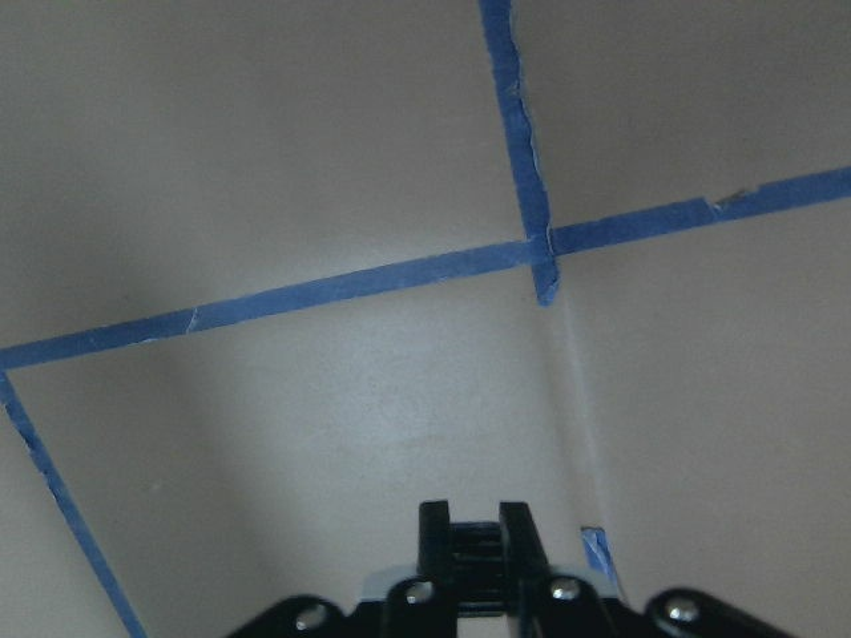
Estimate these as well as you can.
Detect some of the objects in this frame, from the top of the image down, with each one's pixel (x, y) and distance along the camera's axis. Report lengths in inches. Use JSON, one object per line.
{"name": "blue tape", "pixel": [507, 69], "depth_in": 7.7}
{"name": "blue tape", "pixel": [814, 189], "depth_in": 7.8}
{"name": "blue tape", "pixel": [428, 270], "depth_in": 8.9}
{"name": "blue tape", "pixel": [595, 541], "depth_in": 10.2}

